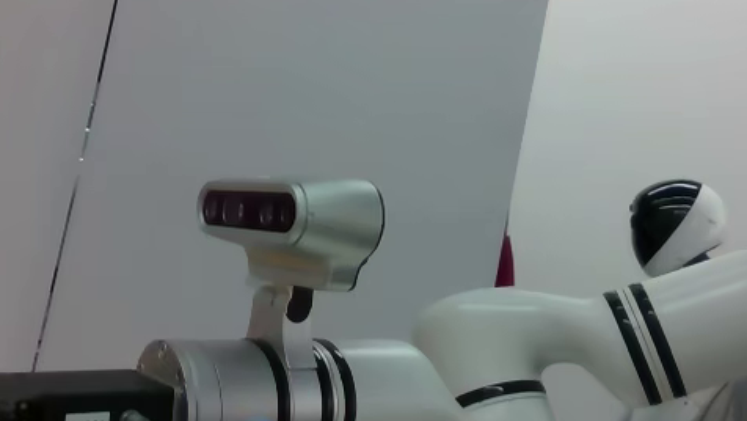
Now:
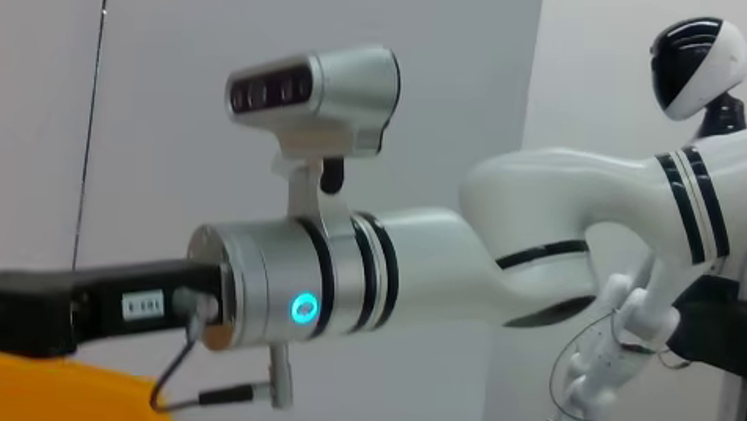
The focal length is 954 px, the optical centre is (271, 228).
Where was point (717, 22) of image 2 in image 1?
[697, 185]
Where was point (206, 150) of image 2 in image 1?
[180, 262]
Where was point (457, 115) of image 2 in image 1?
[433, 246]
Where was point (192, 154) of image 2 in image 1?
[165, 266]
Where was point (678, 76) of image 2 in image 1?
[657, 235]
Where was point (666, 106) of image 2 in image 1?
[644, 263]
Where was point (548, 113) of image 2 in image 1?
[528, 262]
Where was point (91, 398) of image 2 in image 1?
out of view
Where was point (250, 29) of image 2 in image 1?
[233, 147]
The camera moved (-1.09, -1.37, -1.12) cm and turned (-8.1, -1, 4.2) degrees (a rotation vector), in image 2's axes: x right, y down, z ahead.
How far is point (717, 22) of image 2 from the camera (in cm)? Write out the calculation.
Match in image 1: (697, 185)
Lens distortion: small
Without the rotation = (697, 185) rotated by (8.1, 1, -4.2) degrees = (716, 14)
Disparity in y = 14 - 22 = -8 px, too small to triangulate
Estimated depth ≈ 197.2 cm
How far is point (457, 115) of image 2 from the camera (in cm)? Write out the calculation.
Match in image 1: (433, 246)
Lens distortion: small
Without the rotation = (433, 246) rotated by (8.1, 1, -4.2) degrees = (448, 98)
Disparity in y = 98 - 115 = -17 px
Pixels from centre = 98 - 228 = -130 px
Depth = (focal length * move down - pixels from centre * move ahead) / disparity = (954 * (-1.37) - (-130) * (-1.12)) / (-17) = (-1306.98 - 145.6) / (-17) = -1452.58 / (-17) = 85.4 cm
